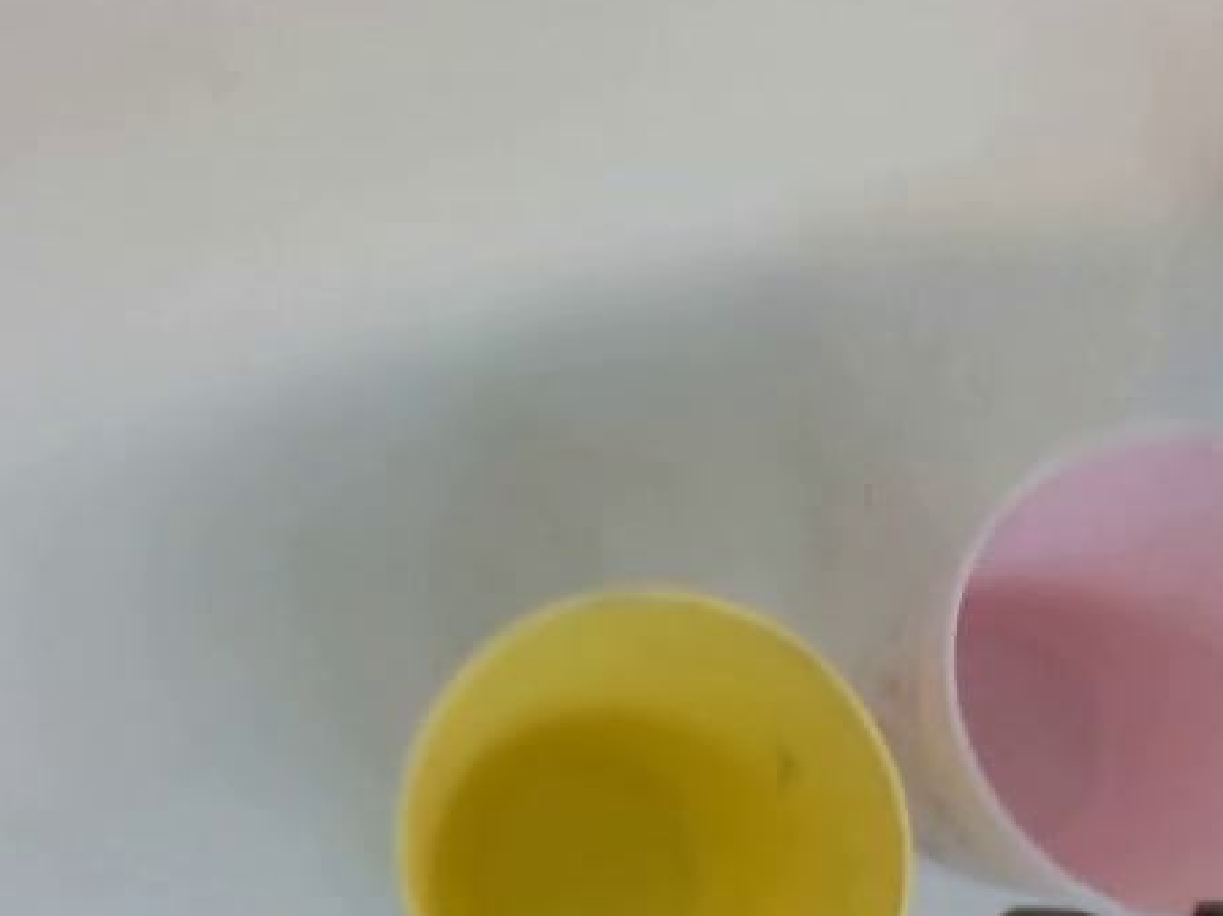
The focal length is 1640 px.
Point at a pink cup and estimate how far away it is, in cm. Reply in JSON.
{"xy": [1134, 716], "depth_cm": 34.0}
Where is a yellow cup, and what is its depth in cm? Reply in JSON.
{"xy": [653, 835], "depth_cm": 34.8}
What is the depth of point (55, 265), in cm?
36.9
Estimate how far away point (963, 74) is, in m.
0.40
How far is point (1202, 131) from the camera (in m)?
0.40
